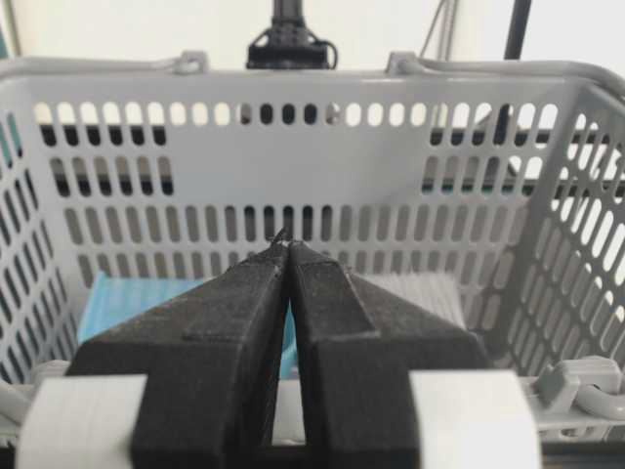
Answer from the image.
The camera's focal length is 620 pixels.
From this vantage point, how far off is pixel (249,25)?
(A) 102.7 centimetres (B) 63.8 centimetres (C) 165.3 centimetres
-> (A) 102.7 centimetres
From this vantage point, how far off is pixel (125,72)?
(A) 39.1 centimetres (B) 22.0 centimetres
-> (A) 39.1 centimetres
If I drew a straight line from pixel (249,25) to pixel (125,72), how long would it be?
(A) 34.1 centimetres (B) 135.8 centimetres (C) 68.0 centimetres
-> (C) 68.0 centimetres
